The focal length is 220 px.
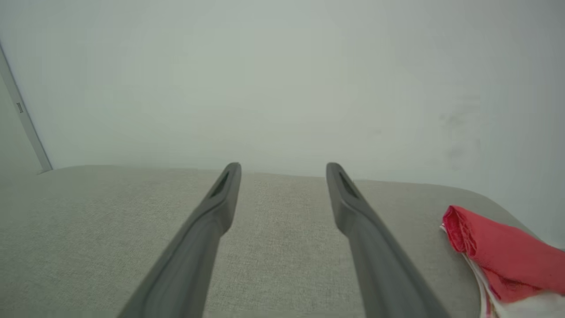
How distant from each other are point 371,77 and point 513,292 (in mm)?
481

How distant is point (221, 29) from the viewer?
56.7 centimetres

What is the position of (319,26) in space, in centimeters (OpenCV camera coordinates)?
(9.3, -31.7, 52.4)

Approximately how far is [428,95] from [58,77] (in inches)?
45.93

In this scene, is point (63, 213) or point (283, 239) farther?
point (63, 213)

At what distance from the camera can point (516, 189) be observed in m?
0.565

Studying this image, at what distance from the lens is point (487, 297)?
21.3 centimetres

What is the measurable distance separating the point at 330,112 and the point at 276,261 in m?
0.434

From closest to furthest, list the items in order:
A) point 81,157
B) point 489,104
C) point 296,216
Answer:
point 296,216
point 489,104
point 81,157

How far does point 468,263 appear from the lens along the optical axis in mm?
262

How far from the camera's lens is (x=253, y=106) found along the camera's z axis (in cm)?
62.6

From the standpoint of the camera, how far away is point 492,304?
0.205 meters

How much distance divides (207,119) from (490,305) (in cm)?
68.9

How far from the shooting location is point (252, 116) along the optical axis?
638mm

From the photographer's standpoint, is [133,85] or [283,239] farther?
[133,85]

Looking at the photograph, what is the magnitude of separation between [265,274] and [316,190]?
21.4cm

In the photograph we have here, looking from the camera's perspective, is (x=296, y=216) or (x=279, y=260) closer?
(x=279, y=260)

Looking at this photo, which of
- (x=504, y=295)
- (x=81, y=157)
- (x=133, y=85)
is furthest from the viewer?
(x=81, y=157)

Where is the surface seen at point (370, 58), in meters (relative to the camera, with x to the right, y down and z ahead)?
(0.220, -0.241, 0.528)

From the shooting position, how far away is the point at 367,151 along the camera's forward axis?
0.612 m

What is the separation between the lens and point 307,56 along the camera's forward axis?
0.553 meters

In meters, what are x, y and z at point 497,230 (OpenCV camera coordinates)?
(0.259, 0.090, 0.246)

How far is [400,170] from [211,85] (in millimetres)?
594
